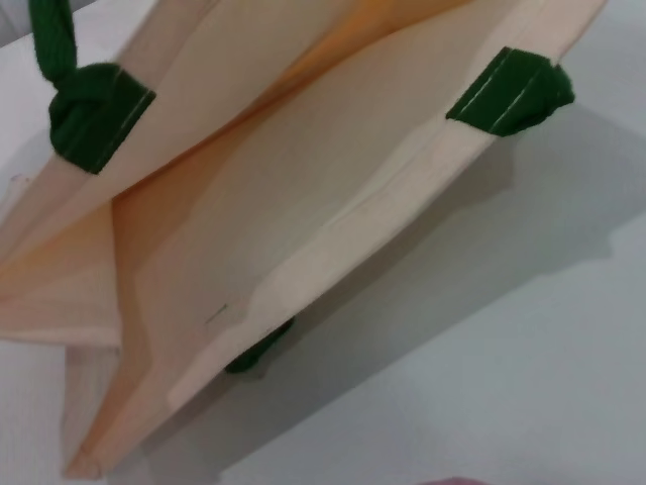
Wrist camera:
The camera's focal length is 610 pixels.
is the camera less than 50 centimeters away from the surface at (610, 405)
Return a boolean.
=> true
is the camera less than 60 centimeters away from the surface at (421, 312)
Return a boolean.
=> true
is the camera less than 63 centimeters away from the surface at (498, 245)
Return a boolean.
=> true
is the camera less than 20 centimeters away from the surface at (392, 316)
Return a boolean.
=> false
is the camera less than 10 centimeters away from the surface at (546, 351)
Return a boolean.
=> false
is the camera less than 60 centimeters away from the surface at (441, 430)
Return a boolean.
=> true
